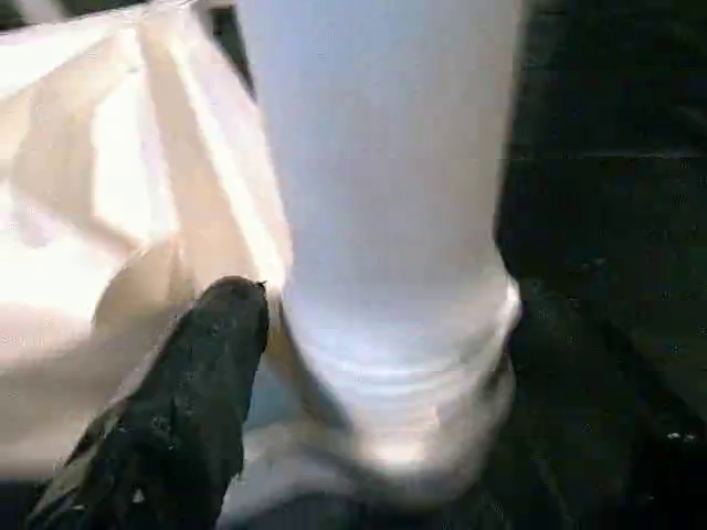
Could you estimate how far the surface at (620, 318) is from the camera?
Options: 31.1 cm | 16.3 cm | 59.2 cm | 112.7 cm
16.3 cm
